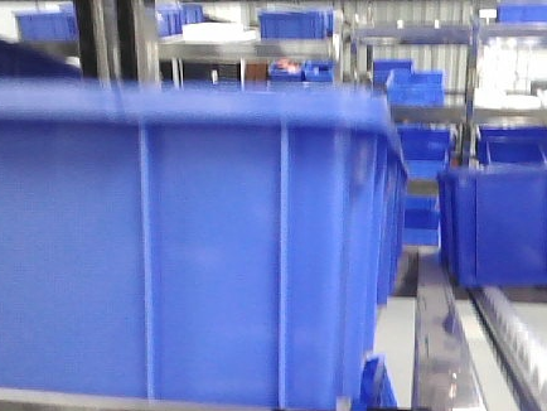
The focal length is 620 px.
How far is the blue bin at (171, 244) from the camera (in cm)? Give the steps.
Physical size ≈ 14.8 cm
Endpoints: (169, 398), (174, 91)
Size in pixels = sqrt((174 - 169)^2 + (398 - 91)^2) = 307 px
Distance from the camera = focal length * physical size / size in pixels = 620 * 14.8 / 307 = 29.9 cm
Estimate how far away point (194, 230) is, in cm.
29.4
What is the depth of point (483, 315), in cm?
77.1
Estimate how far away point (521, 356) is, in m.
0.533
